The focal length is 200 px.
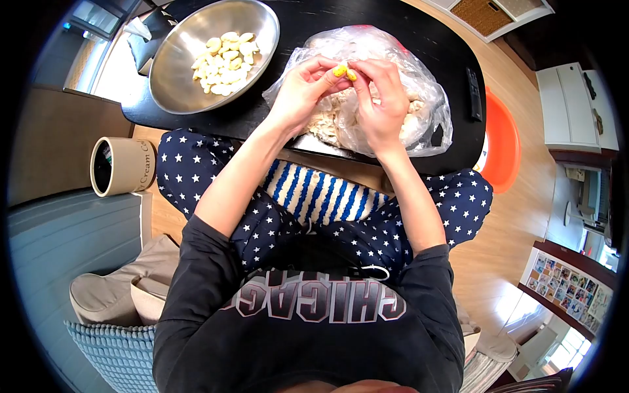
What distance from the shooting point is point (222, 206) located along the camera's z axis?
0.866ft

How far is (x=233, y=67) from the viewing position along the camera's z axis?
29.4 cm

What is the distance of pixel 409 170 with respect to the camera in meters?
0.265

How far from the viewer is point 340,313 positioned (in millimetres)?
228

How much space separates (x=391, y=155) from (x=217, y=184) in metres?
0.240

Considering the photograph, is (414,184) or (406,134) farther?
(406,134)

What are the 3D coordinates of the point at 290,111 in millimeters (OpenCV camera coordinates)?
(-30, -108, 218)

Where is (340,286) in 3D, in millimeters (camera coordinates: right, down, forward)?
(32, 110, 252)

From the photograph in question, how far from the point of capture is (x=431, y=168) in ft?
1.246

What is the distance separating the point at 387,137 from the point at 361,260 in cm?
28.7

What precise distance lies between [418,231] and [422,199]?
5.5 centimetres

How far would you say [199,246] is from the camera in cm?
25.4

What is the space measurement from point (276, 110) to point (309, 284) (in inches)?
8.81

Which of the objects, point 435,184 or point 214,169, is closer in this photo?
point 214,169

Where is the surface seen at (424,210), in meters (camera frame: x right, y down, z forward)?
(0.166, 0.009, 0.280)

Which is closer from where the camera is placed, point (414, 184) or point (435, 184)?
point (414, 184)

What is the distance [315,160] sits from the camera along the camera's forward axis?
0.773 metres

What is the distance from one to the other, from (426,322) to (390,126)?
0.822ft

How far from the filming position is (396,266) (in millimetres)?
386

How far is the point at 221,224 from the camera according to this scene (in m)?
0.276

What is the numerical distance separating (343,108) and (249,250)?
12.26 inches

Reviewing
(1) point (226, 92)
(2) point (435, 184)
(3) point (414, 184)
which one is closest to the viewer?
(3) point (414, 184)

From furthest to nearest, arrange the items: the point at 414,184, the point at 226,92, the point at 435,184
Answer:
the point at 435,184, the point at 226,92, the point at 414,184
